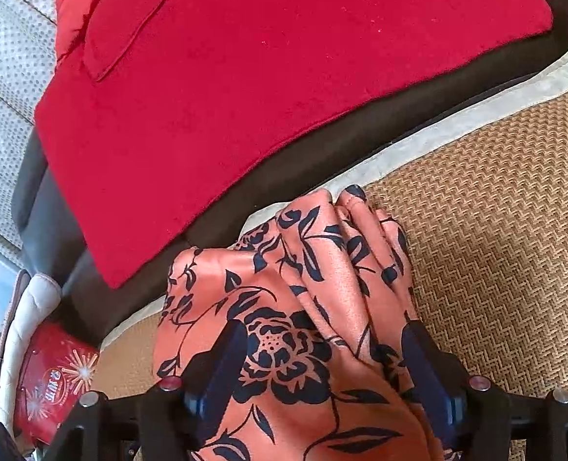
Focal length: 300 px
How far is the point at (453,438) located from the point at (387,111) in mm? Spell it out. three hundred sixty-four millimetres
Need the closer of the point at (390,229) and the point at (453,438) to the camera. the point at (453,438)
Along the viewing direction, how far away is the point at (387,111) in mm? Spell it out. three hundred forty-two millimetres
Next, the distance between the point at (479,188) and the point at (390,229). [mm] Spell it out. eighty-eight millimetres
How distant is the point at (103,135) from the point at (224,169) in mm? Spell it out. two hundred eighty-seven millimetres
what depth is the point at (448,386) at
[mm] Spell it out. sixty-five millimetres
